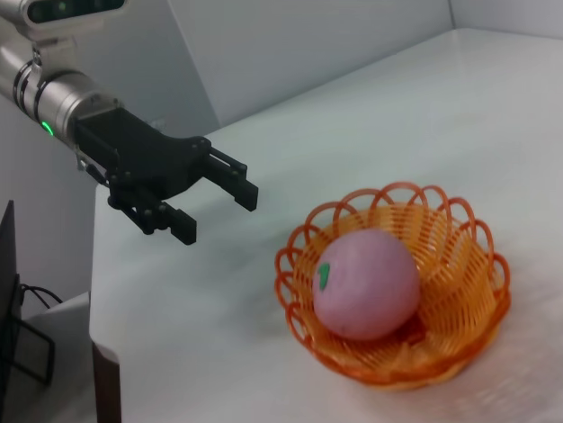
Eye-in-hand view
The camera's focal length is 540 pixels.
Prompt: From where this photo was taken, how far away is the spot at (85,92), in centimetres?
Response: 44 centimetres

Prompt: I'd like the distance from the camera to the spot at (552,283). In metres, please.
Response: 0.31 metres

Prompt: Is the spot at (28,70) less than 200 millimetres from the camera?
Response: no

